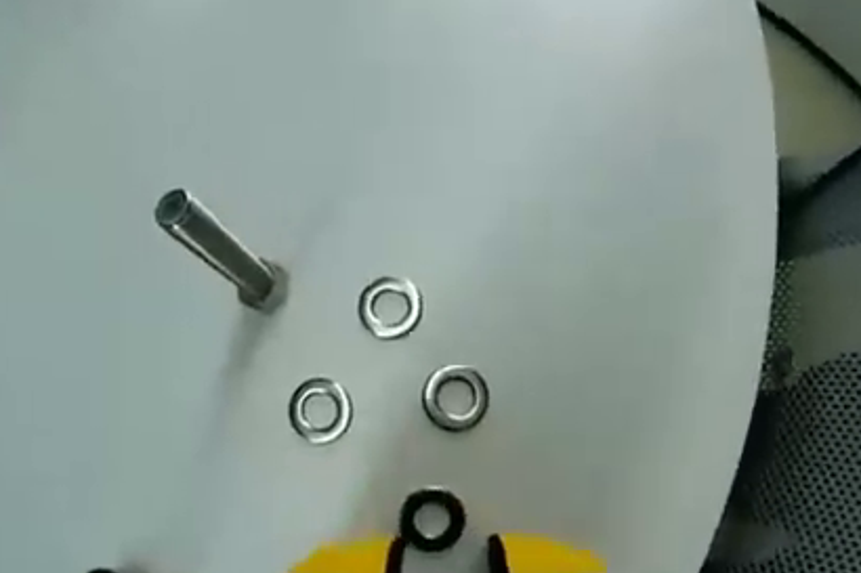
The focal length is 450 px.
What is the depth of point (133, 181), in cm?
14.6
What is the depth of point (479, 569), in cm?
12.5
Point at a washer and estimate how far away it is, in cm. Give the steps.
Location: (448, 374)
Endpoints: (423, 398), (488, 398)
Size in the image = 488 - 423 = 65 px
Actual size ≈ 2.0 cm
Distance from the camera = focal length * actual size / size in the image = 450 * 2.0 / 65 = 13.8 cm
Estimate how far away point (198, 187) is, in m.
0.14
